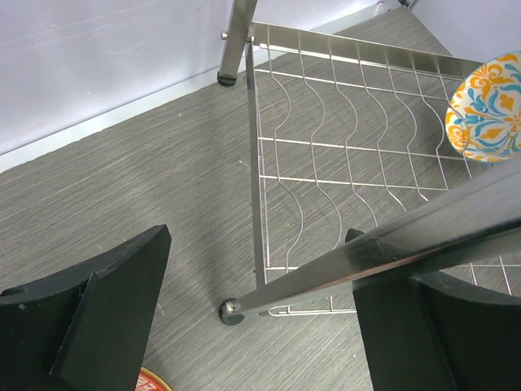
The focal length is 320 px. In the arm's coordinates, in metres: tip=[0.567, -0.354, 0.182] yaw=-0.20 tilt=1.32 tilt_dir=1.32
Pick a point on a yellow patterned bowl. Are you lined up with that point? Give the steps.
Yellow patterned bowl: pixel (483, 112)
Going straight down, the gripper lands at: (218, 285)
Offset right in the image ≈ 0.307 m
Offset up in the image ≈ 0.212 m
Image right, in the arm's axes = (cos(yaw), sin(yaw)) = (cos(-0.20), sin(-0.20)) = (0.980, -0.199)
Image up, in the arm's axes = (-sin(yaw), cos(yaw)) = (0.199, 0.980)
Move = offset right * image right + offset up * image up = 0.307 * (0.980, -0.199) + 0.212 * (0.199, 0.980) = (0.343, 0.147) m
Target = tip + move = (0.567, -0.354) + (0.343, 0.147) = (0.910, -0.207) m
Length of the move = sqrt(0.343^2 + 0.147^2) = 0.373 m
Lined up (within 0.02 m)? 0.373 >= 0.02, so no
